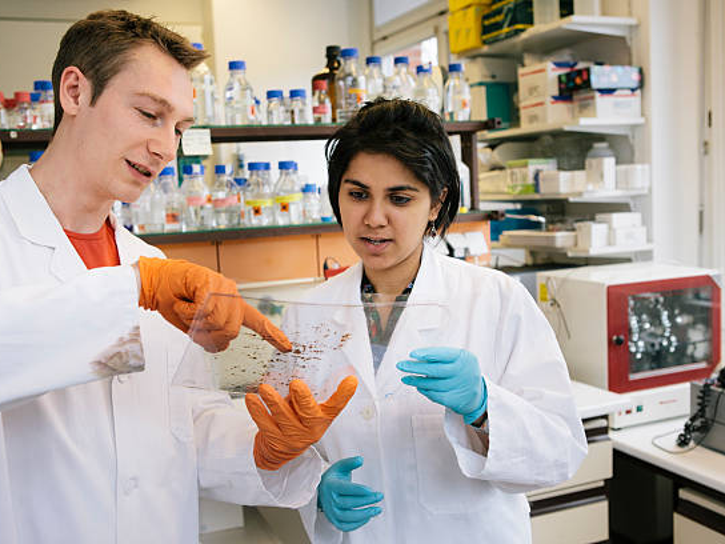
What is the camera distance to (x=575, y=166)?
3.42 metres

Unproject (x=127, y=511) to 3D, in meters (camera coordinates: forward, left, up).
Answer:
(1.15, 0.40, -0.41)

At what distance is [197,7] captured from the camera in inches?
212

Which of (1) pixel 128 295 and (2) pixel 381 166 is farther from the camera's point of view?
(2) pixel 381 166

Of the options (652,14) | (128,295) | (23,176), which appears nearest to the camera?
(128,295)

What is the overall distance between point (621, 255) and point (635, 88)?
79cm

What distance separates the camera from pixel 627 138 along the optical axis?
3.23 m

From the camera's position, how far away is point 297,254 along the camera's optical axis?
2.59 meters

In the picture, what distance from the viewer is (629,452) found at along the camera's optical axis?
7.55 feet

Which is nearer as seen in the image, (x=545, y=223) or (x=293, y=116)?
(x=293, y=116)

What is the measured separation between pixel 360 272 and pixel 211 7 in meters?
4.19

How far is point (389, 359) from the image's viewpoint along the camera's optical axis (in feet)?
4.01

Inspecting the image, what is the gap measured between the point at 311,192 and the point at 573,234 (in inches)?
51.4

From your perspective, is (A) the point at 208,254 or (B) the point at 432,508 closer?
(B) the point at 432,508

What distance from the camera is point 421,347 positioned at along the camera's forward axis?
1.19 meters

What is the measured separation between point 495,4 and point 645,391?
2.07 meters

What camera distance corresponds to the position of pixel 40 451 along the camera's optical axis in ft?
3.58

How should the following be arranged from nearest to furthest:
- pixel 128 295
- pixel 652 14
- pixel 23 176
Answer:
pixel 128 295 < pixel 23 176 < pixel 652 14

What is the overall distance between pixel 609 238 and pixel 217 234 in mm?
1756

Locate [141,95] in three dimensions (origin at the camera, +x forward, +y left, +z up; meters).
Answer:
(1.17, 0.38, 0.31)

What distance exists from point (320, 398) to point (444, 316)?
263mm

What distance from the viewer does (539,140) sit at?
3.59m

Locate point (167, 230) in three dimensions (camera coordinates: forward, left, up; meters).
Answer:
(2.27, 0.66, 0.14)
